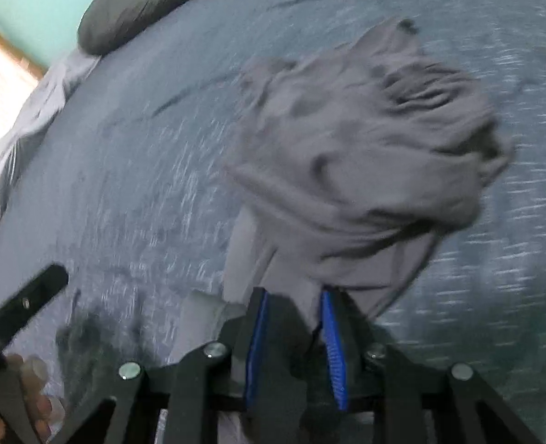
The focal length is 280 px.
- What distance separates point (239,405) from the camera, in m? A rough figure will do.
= 0.06
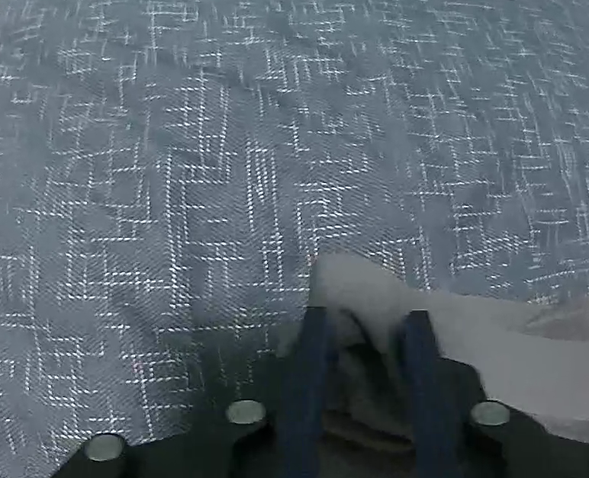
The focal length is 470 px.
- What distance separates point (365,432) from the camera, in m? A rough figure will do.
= 0.13
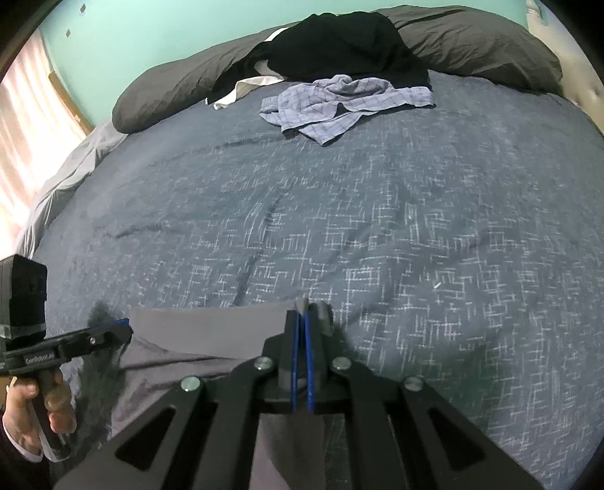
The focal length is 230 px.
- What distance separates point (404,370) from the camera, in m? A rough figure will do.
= 0.12
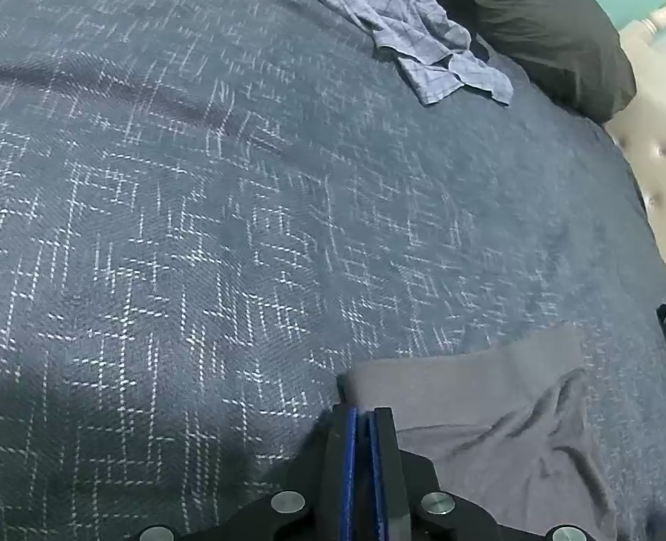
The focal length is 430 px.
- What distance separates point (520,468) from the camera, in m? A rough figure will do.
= 0.17
